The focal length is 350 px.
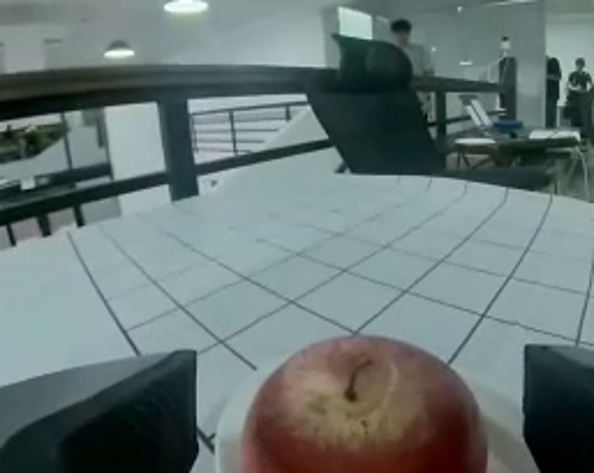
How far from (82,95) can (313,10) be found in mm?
3942

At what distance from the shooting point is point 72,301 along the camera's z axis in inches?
12.83

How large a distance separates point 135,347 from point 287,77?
2.573 feet

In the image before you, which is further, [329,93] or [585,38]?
[585,38]

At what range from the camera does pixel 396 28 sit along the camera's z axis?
306.2 centimetres

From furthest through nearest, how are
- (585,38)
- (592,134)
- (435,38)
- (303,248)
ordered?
(435,38)
(585,38)
(303,248)
(592,134)

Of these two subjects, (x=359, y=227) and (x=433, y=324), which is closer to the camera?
(x=433, y=324)

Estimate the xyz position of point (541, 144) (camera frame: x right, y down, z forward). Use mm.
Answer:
(788, -286, 925)

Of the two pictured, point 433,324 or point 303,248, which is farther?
point 303,248

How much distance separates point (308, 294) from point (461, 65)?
4.764 metres

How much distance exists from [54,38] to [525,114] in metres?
6.684

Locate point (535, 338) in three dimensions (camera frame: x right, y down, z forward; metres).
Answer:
(0.153, 0.073, 0.196)

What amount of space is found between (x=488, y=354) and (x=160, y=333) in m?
0.233

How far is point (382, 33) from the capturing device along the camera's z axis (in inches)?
164.64

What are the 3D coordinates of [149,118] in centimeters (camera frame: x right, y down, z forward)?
(-257.4, -193.1, 568.3)

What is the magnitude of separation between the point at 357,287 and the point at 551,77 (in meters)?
4.705

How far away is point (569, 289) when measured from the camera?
233 millimetres

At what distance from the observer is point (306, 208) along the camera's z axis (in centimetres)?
52.7

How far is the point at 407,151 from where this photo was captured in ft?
3.187

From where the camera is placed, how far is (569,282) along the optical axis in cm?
24.0

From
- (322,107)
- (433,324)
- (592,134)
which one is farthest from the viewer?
(322,107)

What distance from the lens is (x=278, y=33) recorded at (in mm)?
4130

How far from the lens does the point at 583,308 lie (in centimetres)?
20.8
